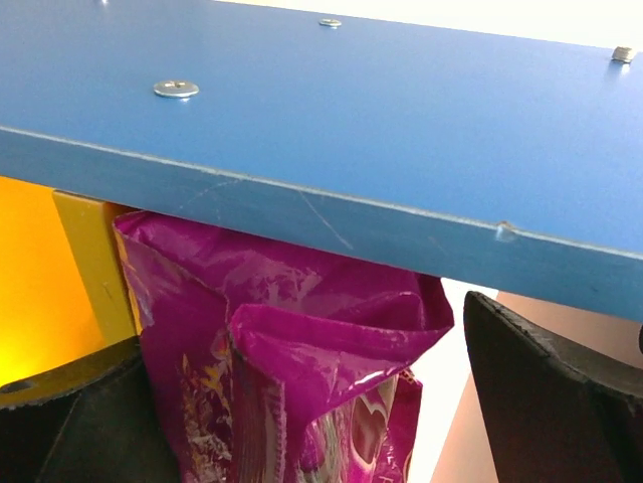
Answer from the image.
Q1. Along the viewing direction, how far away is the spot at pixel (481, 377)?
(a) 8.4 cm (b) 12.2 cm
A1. (b) 12.2 cm

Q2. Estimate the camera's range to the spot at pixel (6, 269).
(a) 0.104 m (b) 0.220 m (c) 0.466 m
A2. (b) 0.220 m

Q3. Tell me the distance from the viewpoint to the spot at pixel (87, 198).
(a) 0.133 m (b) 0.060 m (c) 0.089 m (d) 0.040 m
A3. (c) 0.089 m

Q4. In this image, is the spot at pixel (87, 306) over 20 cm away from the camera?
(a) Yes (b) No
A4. (a) Yes

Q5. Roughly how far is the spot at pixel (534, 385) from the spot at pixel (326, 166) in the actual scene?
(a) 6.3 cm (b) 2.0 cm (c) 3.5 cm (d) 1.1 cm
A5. (a) 6.3 cm

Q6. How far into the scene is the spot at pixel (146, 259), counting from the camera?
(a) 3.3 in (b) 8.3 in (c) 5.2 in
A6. (a) 3.3 in

